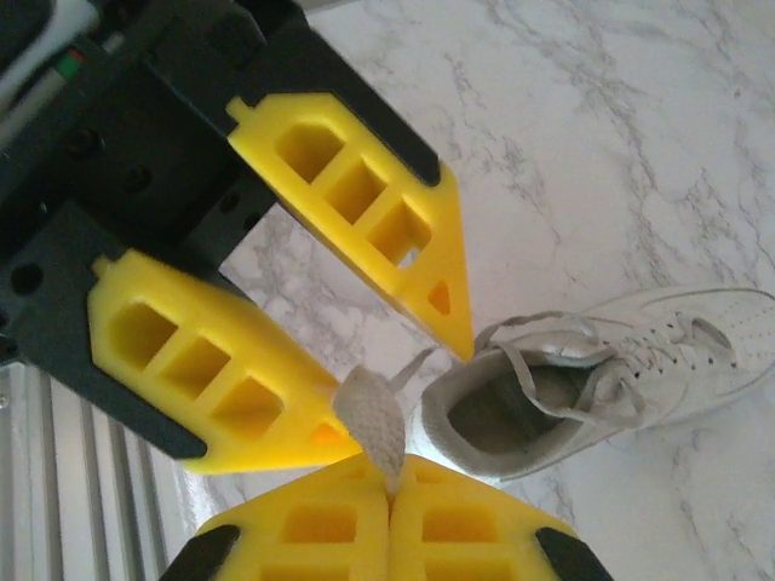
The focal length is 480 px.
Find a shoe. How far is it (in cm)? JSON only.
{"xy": [660, 356], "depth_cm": 27.4}
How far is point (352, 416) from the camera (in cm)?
7.2
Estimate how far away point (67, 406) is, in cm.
36.9
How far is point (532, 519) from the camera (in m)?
0.066
